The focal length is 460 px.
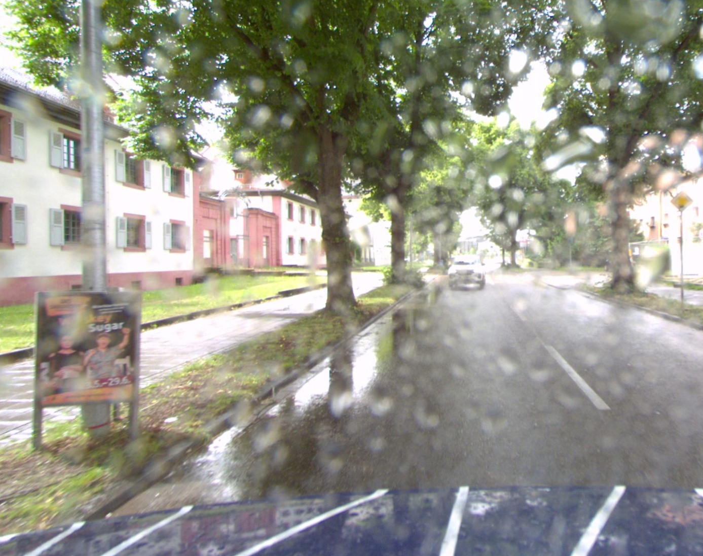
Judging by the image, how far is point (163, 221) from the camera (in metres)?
26.3

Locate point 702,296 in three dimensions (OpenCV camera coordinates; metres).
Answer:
(12.10, 0.70, 13.67)

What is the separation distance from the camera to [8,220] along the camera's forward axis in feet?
61.4

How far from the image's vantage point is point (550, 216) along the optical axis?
51.0 metres

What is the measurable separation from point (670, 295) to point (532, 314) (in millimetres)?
7171

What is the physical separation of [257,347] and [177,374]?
59.8 inches

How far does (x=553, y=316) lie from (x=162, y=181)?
21527mm

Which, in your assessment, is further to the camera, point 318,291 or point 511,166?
point 511,166

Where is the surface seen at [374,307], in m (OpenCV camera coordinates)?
(0.80, 0.84, 13.79)

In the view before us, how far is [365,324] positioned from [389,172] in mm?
11131

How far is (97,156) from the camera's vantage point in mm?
22175

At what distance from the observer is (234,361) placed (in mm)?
7718

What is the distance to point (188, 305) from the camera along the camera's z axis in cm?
1496

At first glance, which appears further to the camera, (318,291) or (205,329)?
(318,291)

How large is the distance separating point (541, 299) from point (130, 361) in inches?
554

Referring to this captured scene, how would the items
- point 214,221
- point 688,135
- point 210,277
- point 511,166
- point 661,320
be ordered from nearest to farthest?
point 661,320 → point 688,135 → point 210,277 → point 214,221 → point 511,166

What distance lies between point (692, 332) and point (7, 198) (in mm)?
21212

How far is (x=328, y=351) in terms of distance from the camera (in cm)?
819

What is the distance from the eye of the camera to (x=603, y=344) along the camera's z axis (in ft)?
25.0

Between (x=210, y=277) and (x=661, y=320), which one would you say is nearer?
(x=661, y=320)

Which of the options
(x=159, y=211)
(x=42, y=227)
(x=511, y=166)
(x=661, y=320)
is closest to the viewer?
(x=661, y=320)

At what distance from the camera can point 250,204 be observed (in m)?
41.1

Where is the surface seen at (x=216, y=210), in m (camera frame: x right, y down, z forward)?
(-7.93, -4.29, 31.76)
